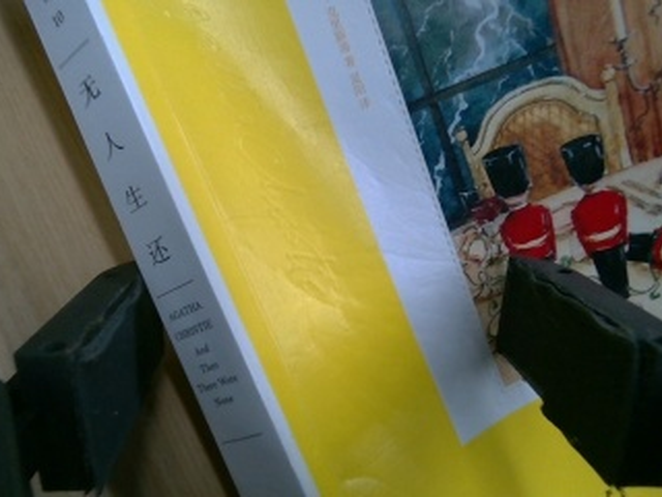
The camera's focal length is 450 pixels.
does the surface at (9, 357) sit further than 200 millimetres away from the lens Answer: No
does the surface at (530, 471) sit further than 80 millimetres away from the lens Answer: Yes
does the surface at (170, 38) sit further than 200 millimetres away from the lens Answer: No
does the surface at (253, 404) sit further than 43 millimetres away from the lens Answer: Yes
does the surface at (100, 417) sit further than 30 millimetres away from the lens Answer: Yes
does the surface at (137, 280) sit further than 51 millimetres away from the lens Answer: Yes
